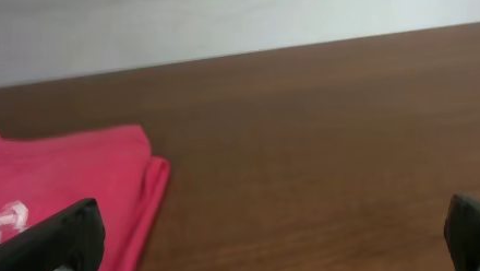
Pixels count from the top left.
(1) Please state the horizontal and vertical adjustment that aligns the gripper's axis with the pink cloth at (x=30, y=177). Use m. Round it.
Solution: Left: 0.22 m; down: 0.14 m.
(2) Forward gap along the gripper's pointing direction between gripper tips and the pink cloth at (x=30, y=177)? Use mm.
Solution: 177 mm.
